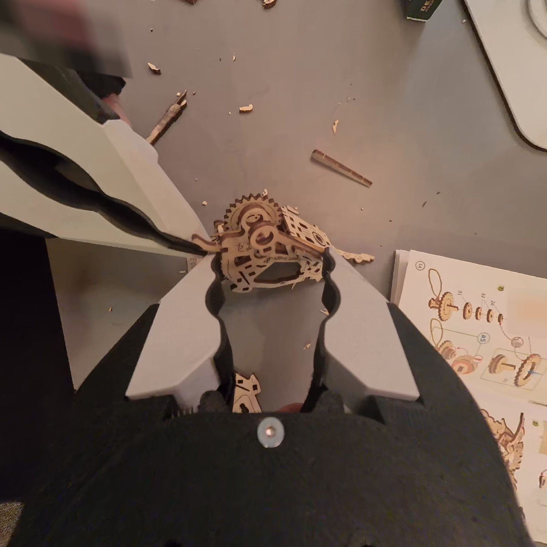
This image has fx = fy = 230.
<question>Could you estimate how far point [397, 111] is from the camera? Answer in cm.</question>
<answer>approx. 19.0 cm</answer>
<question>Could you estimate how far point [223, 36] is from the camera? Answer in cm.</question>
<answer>approx. 19.9 cm</answer>
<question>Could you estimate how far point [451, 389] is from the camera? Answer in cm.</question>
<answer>approx. 6.2 cm</answer>
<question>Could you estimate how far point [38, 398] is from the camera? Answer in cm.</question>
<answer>approx. 17.0 cm</answer>
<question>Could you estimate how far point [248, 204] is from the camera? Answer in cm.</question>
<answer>approx. 12.6 cm</answer>
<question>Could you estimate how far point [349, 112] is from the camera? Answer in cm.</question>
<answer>approx. 19.1 cm</answer>
